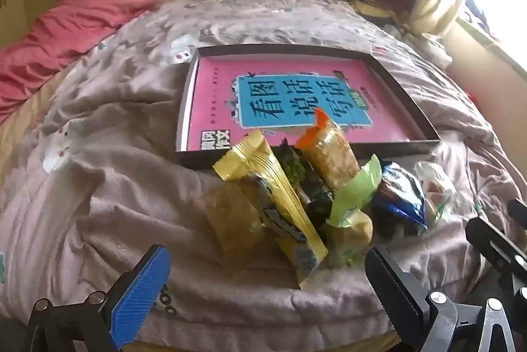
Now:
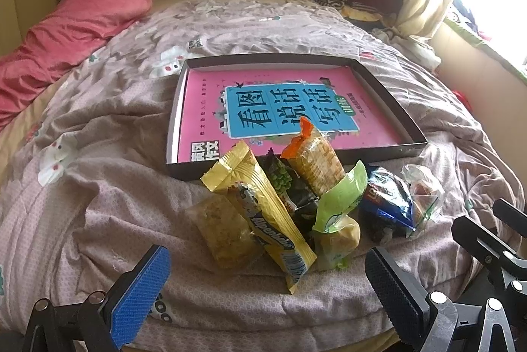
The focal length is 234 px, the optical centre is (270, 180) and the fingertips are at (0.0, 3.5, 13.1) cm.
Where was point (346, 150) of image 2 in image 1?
[359, 144]
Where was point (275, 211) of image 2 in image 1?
[289, 202]
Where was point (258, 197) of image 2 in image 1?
[272, 187]
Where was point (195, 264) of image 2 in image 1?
[203, 255]
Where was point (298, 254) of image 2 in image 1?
[310, 248]
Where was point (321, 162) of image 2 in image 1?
[336, 154]
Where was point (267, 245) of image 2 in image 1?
[279, 238]
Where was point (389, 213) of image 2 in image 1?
[402, 209]
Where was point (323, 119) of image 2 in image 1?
[337, 112]
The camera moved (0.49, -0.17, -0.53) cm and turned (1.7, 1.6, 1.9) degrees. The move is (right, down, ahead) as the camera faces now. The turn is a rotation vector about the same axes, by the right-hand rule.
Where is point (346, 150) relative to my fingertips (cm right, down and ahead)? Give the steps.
In image 1: (359, 144)
Lens distortion: small
With the camera's turn undone = (359, 144) rotated by (-1.7, -1.6, -1.9) degrees = (350, 149)
Disparity in x = 350 - 346 = 4 px, too small to triangulate
Depth by eye ≈ 22.1 cm
Right of the camera ≈ 7.6 cm
Down from the camera ≈ -2.9 cm
Offset = (right, down, depth) - fingertips = (7.6, -2.9, 22.1) - (0.0, 3.5, 13.1) = (7.6, -6.4, 9.0) cm
Is that point where the fingertips would close? no
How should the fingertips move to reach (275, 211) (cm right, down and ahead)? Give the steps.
In image 1: (289, 202)
Lens distortion: small
With the camera's turn undone = (289, 202) rotated by (-1.7, -1.6, -1.9) degrees = (283, 208)
Disparity in x = 283 - 275 = 8 px, too small to triangulate
Depth by eye ≈ 14.5 cm
Right of the camera = (x - centre x) × depth / focal length = (275 - 270) × 14.5 / 234 = 0.3 cm
Down from the camera = (y - centre y) × depth / focal length = (211 - 180) × 14.5 / 234 = 1.9 cm
Offset = (right, down, depth) - fingertips = (0.3, 1.9, 14.5) - (0.0, 3.5, 13.1) = (0.3, -1.6, 1.4) cm
Is that point where the fingertips would close? no
